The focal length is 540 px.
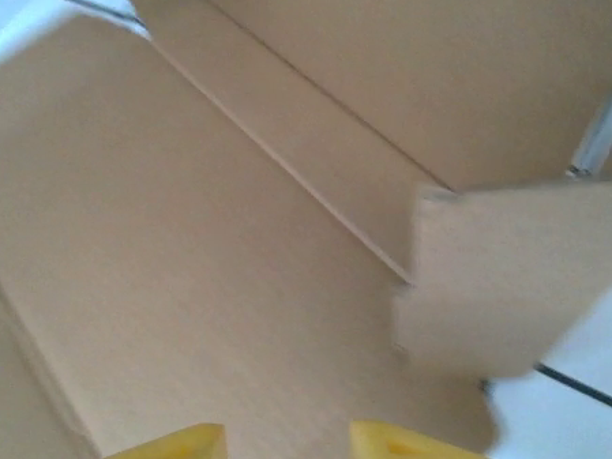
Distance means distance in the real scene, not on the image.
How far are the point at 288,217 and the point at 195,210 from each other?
5.1cm

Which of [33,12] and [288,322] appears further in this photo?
[33,12]

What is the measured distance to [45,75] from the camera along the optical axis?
1.152 feet

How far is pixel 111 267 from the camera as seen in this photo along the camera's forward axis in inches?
10.84

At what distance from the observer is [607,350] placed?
0.23 m

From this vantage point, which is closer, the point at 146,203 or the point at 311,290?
the point at 311,290

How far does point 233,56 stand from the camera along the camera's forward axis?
336 millimetres

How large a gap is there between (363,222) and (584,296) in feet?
0.42

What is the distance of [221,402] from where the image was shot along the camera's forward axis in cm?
23.5

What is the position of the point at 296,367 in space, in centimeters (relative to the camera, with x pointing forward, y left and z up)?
(23.9, 0.4, -6.2)

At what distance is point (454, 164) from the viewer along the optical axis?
257 mm

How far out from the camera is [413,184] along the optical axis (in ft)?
0.91

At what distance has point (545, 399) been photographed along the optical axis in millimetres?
221

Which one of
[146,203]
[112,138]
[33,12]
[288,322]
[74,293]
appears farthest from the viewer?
[33,12]

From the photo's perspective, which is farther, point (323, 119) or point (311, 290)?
point (323, 119)

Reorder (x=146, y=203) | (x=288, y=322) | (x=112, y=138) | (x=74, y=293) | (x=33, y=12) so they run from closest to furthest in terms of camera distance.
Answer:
(x=288, y=322)
(x=74, y=293)
(x=146, y=203)
(x=112, y=138)
(x=33, y=12)

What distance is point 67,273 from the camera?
277 millimetres

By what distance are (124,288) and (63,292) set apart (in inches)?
1.34

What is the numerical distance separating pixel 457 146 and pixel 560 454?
0.13 m

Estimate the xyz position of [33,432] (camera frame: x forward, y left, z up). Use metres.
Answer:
(0.238, 0.126, -0.094)

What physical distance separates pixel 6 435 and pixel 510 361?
0.23 m

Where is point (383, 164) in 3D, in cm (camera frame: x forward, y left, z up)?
(28.5, -4.0, 3.4)

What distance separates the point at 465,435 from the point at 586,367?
5.8cm
